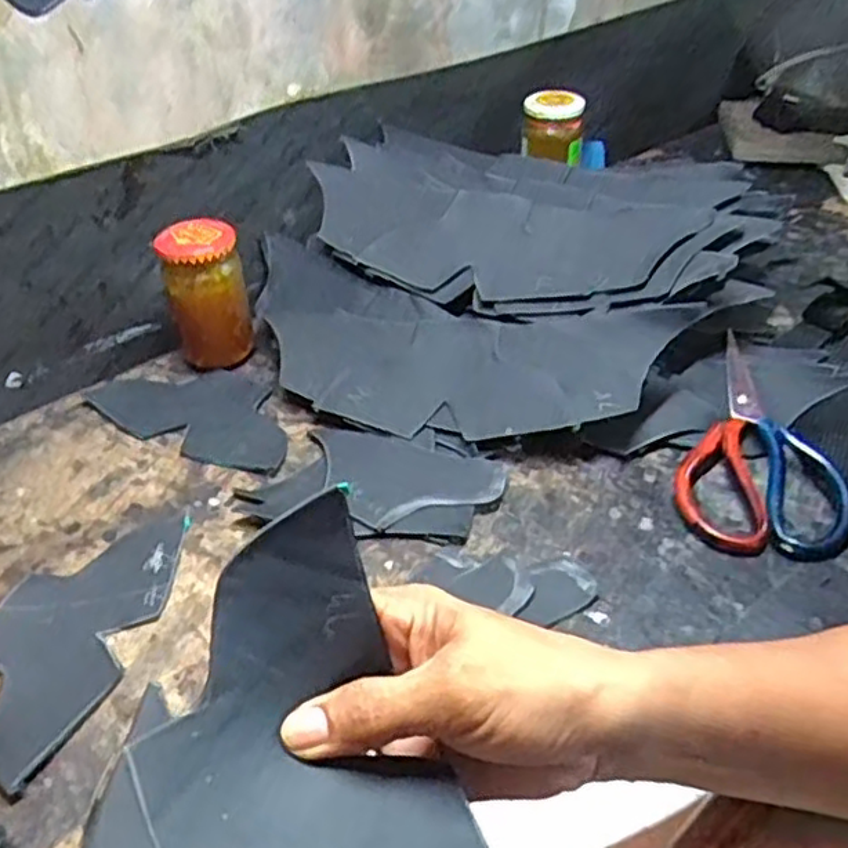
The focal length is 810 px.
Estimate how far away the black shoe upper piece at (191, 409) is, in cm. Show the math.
Edge pixels: (86, 396), (286, 434)
Physical size ≈ 15.6 cm
Size in pixels = √((286 - 86)² + (434 - 396)²) = 204 px
Depth = focal length × physical size / size in pixels = 810 × 15.6 / 204 = 61.9 cm
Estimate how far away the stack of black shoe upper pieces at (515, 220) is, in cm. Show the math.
Edge pixels: (310, 174), (780, 229)
Physical size ≈ 36.9 cm
Size in pixels = √((780 - 310)² + (229 - 174)²) = 473 px
Depth = focal length × physical size / size in pixels = 810 × 36.9 / 473 = 63.2 cm
